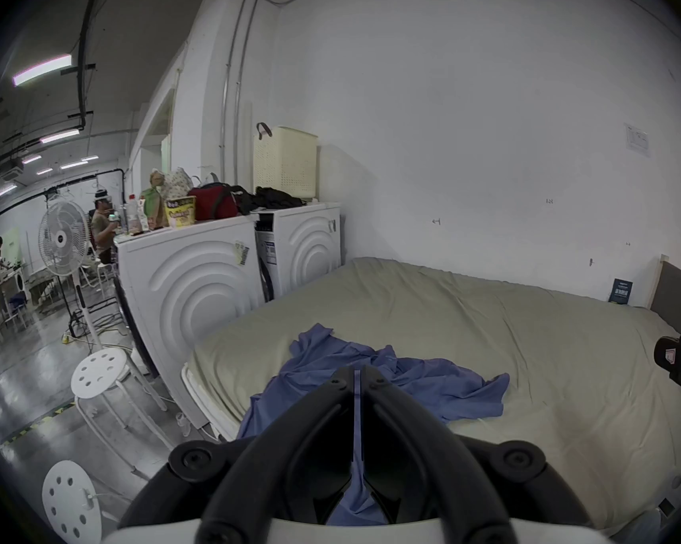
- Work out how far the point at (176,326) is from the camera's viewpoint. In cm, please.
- 65.9 centimeters.
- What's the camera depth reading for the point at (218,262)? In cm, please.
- 77.5 centimeters.
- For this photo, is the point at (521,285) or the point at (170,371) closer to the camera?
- The point at (170,371).
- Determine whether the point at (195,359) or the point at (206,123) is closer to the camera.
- The point at (195,359).
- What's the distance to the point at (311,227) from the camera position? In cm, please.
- 119.5 centimeters.
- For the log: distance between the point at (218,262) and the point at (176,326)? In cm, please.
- 28.5 centimeters.
